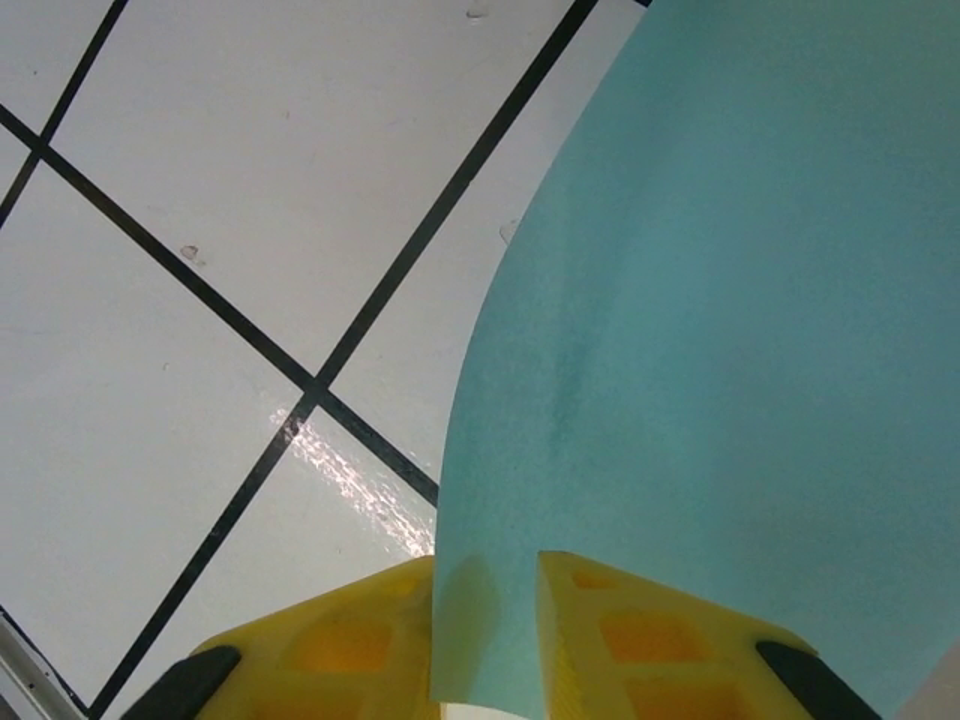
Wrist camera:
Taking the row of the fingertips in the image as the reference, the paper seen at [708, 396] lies above it.
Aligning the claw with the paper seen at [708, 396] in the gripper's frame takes 37 millimetres right and 23 millimetres up.
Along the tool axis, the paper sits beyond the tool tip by 20 millimetres.
